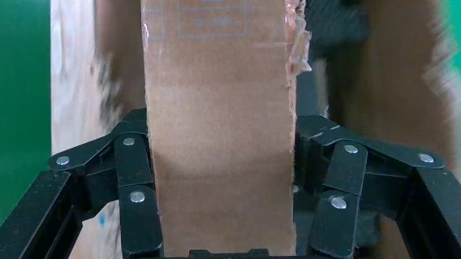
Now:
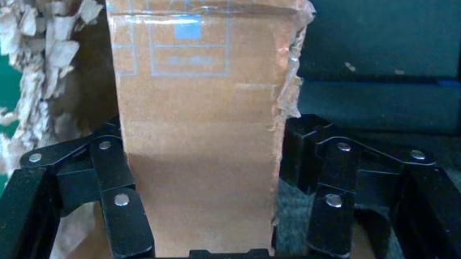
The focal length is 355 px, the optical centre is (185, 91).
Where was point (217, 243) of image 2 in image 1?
[178, 253]
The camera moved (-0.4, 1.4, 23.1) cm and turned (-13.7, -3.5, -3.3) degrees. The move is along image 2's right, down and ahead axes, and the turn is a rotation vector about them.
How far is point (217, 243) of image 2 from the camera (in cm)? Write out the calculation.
Match in image 1: (178, 253)
Lens distortion: small
Without the rotation = (178, 253) rotated by (13.7, 3.5, 3.3) degrees = (193, 159)
Parallax in y = 159 − 243 = -84 px
Pixels from centre = 159 − 91 = 68 px
Depth = (focal length × move down − pixels from centre × move ahead) / parallax = (355 × 1.4 − 68 × 23.1) / (-84) = (497 − 1570.8) / (-84) = -1073.8 / (-84) = 12.8 cm
